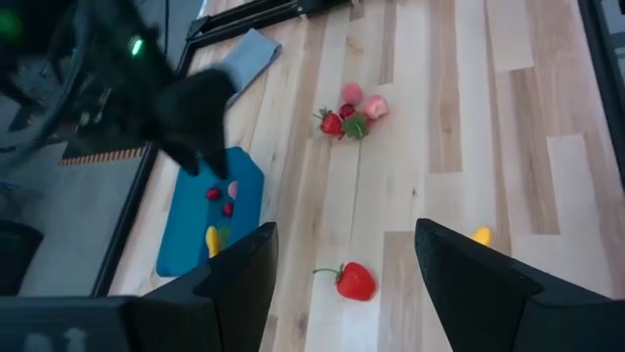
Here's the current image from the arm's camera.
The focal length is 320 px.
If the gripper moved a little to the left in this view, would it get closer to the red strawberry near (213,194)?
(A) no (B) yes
(B)
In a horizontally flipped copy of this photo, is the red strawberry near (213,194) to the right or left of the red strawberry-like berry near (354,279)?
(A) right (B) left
(A)
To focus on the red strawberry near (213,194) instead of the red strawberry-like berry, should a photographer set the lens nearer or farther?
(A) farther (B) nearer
(A)
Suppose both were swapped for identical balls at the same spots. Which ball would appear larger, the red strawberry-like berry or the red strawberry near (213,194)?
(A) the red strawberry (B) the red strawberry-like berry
(B)
